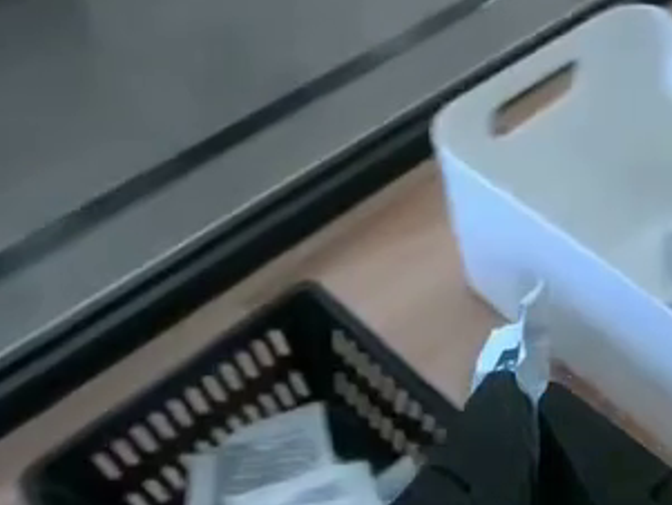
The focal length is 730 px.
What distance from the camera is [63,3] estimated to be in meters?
2.377

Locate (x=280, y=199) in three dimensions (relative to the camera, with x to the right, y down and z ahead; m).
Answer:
(-0.025, -0.025, 0.354)

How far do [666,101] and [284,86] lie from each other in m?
1.694

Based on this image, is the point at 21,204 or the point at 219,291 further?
the point at 21,204

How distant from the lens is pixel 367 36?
2.058 meters

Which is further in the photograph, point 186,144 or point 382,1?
point 382,1

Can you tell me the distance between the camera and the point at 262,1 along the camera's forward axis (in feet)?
7.413

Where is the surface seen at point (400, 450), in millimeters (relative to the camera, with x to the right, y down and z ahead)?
(24, 72, 261)

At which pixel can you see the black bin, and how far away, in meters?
[121, 474], 0.253 meters

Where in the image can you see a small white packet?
[510,349]

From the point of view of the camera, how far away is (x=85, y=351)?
315 millimetres

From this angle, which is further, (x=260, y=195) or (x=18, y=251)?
(x=18, y=251)

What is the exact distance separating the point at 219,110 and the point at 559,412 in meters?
1.890

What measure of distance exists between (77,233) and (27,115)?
0.507 m

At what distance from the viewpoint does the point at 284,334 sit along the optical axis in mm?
270

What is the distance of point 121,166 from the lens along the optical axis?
1820mm

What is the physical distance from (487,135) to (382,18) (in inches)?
75.44

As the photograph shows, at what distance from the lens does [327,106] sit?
186.4cm

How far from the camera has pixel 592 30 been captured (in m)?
0.308
